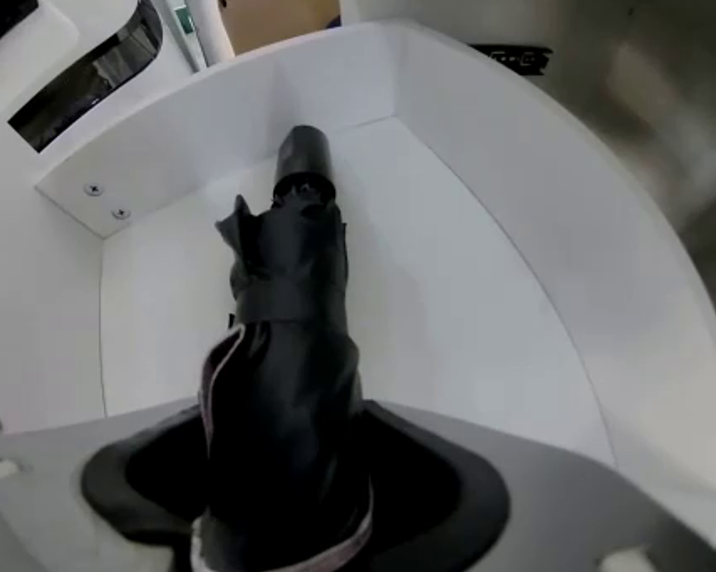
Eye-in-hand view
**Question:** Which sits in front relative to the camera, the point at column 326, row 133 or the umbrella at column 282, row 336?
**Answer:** Pretty sure it's the umbrella at column 282, row 336.

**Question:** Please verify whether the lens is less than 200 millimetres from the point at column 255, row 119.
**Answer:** Yes

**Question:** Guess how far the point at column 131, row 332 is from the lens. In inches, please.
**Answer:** Approximately 5.1 inches.

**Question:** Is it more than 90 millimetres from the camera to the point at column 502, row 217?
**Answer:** Yes

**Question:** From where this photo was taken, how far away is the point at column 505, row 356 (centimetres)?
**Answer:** Depth: 14.7 centimetres.

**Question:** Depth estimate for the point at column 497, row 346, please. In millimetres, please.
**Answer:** It's roughly 149 millimetres from the lens.

